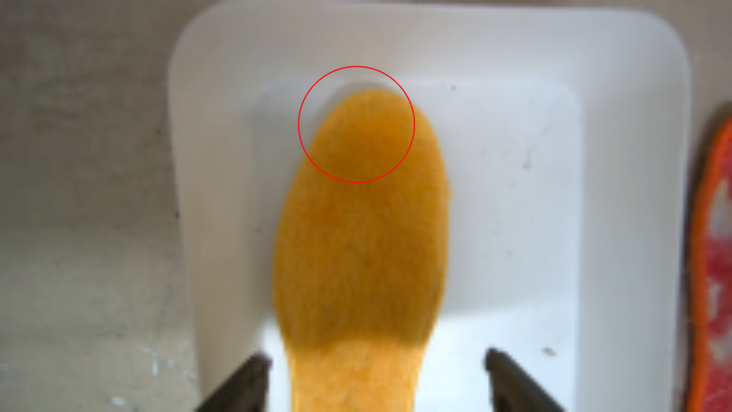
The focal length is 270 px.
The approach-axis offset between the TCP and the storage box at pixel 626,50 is 0.064 m.
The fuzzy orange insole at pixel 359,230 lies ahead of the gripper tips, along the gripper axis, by 0.042 m.
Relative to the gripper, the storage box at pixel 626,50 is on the right.
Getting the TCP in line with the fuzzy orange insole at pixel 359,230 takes 0.011 m to the left and 0.029 m up.
